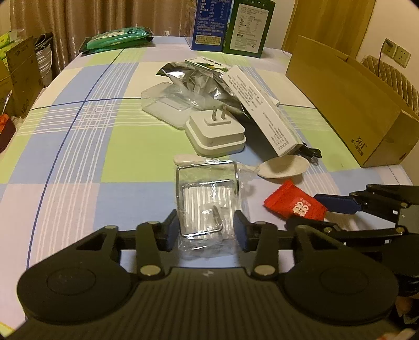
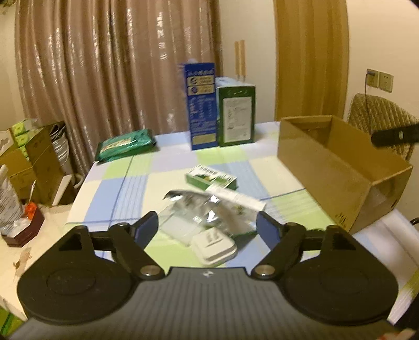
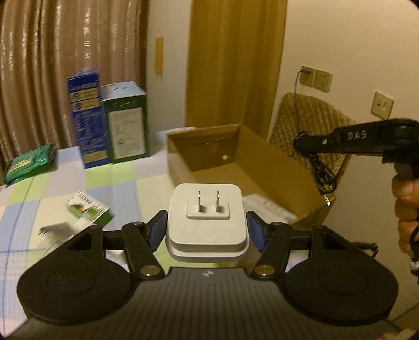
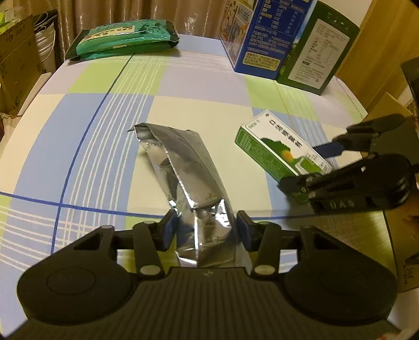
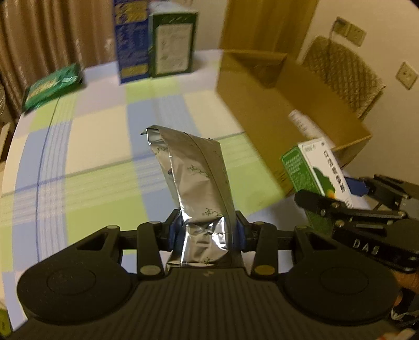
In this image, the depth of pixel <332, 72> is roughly 686 millimetres.
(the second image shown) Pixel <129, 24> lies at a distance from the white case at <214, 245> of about 1538 millimetres.
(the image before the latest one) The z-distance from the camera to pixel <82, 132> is 199 millimetres.
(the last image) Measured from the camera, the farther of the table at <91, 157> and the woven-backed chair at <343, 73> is the woven-backed chair.
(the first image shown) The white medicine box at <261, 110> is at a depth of 204 millimetres.
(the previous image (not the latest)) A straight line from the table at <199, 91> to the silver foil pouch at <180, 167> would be 196 millimetres long.
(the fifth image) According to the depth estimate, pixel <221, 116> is 454 millimetres from the camera.
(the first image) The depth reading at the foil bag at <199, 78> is 267 millimetres.
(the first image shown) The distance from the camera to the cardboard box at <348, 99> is 276 millimetres.
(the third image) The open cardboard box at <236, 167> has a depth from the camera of 587 millimetres.
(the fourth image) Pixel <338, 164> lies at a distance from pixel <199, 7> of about 1196 millimetres.
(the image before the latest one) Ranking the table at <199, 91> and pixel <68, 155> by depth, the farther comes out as the table at <199, 91>.
